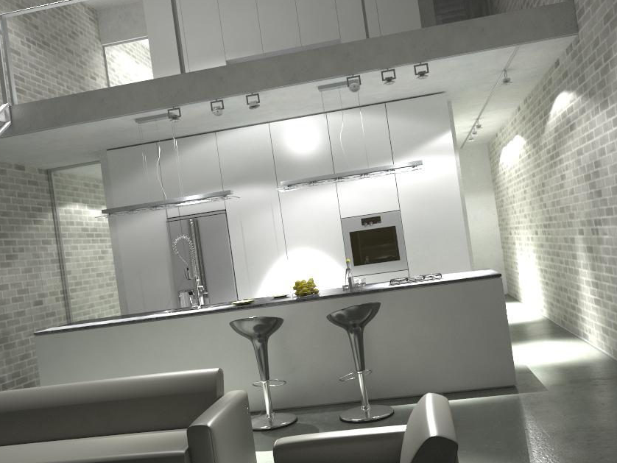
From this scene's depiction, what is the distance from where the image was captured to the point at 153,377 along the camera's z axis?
172 inches

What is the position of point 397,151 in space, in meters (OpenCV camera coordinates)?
(1.03, -0.93, 7.62)

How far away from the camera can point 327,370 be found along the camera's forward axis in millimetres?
5819

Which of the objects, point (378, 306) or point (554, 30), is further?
point (554, 30)

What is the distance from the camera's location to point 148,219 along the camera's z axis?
809cm

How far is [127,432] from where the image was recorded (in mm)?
4249

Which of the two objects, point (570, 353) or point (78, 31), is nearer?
point (570, 353)

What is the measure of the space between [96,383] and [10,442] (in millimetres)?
694

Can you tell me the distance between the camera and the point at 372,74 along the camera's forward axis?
635 cm

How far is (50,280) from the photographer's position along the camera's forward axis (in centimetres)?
869

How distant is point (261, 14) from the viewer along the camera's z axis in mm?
10059

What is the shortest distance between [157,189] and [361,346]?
389 cm

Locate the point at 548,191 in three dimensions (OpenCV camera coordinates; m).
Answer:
(2.93, -0.49, 7.97)

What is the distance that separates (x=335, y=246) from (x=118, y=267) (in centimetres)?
274

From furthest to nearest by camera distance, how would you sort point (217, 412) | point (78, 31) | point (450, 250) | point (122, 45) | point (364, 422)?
point (122, 45) → point (78, 31) → point (450, 250) → point (364, 422) → point (217, 412)

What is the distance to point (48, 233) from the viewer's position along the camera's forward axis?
8820 mm

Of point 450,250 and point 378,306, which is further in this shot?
point 450,250

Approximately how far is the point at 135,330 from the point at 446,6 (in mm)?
7361

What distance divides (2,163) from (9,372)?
8.32 ft

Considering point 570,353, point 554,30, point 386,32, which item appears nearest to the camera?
point 554,30

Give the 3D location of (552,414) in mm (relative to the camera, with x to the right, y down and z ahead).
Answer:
(1751, 1311, 4664)

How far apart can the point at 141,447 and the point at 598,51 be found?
4615mm

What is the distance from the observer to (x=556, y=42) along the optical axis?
610 cm
